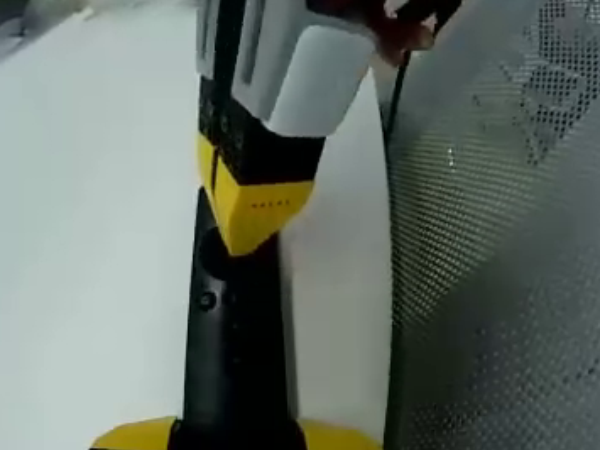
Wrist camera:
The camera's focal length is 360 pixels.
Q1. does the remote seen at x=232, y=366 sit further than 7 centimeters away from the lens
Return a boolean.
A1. true

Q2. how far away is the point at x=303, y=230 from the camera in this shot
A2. 17.5 centimeters

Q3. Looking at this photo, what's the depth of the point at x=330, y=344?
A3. 14.1 centimeters

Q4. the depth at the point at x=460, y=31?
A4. 18.5 centimeters

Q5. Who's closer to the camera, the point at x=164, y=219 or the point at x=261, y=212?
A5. the point at x=261, y=212

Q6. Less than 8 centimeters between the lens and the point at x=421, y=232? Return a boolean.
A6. false

